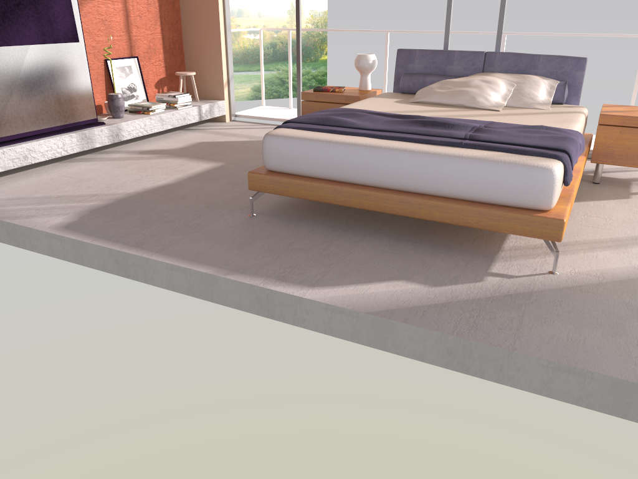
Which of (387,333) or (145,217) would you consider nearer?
(387,333)

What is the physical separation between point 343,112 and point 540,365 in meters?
2.42

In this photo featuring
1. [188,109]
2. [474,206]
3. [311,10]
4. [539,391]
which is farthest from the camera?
[311,10]

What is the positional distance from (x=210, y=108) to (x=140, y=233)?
3489mm

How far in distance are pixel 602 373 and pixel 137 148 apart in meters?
4.80

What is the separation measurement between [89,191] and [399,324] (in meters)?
2.90

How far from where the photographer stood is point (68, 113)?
5.01m

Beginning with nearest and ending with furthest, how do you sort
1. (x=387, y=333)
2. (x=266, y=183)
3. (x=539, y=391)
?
(x=539, y=391) → (x=387, y=333) → (x=266, y=183)

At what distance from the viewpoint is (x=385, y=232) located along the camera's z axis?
11.5 ft

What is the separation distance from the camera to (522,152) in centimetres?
304

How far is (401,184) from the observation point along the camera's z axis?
323 centimetres

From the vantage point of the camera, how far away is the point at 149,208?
3.93 metres

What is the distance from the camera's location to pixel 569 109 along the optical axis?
4.39m

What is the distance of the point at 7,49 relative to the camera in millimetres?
4446

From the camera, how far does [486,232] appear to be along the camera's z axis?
3.49 metres

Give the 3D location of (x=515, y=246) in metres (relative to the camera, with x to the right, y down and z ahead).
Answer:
(1.17, 0.04, 3.29)

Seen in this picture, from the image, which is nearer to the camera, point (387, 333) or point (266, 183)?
point (387, 333)

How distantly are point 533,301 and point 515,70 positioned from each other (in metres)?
2.92

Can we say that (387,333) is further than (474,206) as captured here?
No

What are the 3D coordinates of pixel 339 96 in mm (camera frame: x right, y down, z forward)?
(197, -1343, 5213)

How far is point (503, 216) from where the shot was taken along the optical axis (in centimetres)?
297

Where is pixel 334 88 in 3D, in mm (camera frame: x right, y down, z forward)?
(149, -1469, 5396)

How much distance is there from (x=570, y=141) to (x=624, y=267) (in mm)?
779
